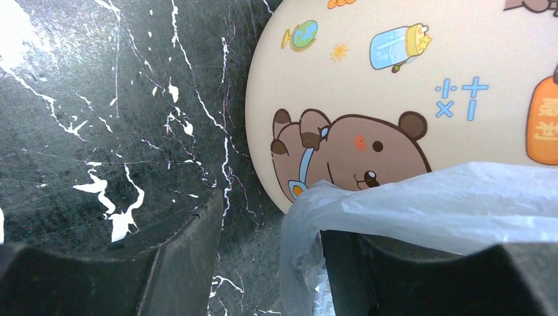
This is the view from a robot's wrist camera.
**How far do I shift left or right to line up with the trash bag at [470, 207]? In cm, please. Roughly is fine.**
right by 6 cm

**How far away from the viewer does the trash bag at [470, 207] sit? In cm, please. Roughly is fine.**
about 8 cm

